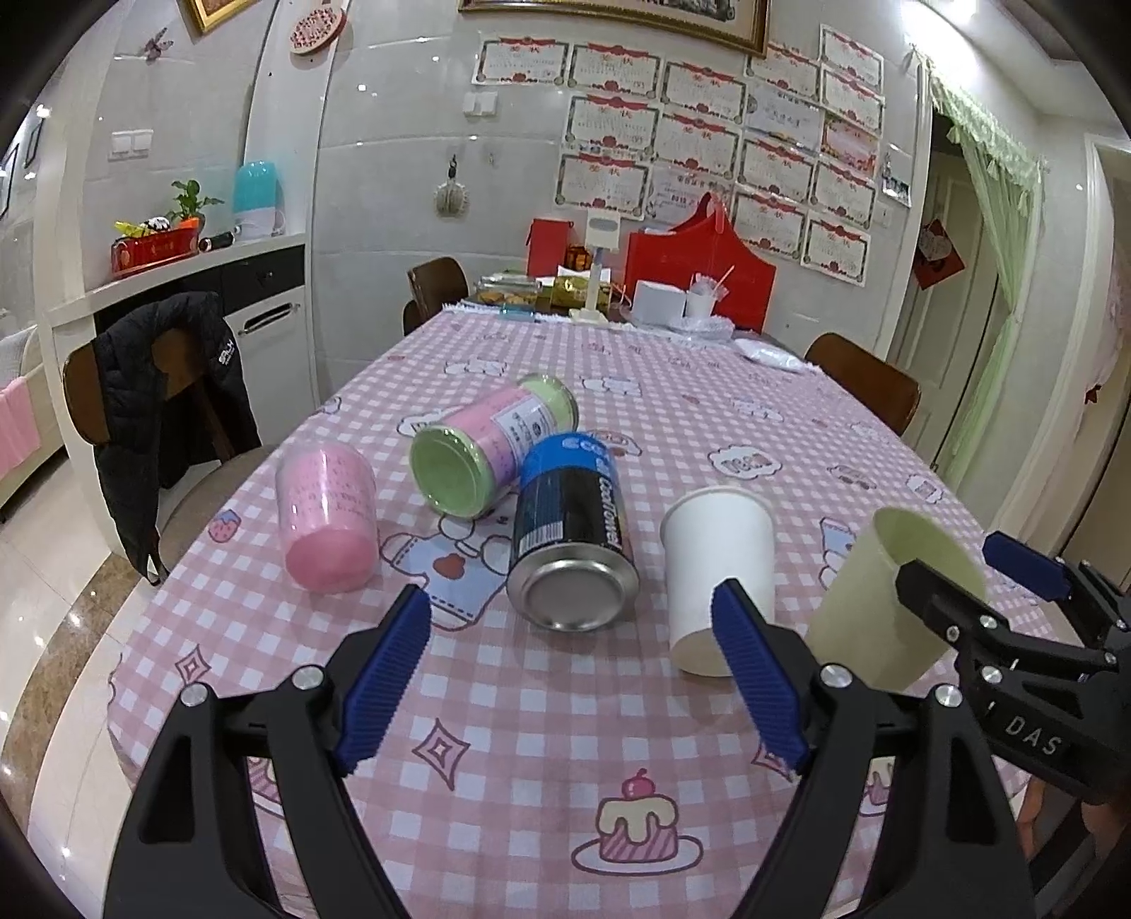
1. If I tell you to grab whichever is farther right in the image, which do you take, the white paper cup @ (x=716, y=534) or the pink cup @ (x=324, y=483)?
the white paper cup
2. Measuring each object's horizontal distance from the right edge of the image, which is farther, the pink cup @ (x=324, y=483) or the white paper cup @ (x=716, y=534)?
the pink cup
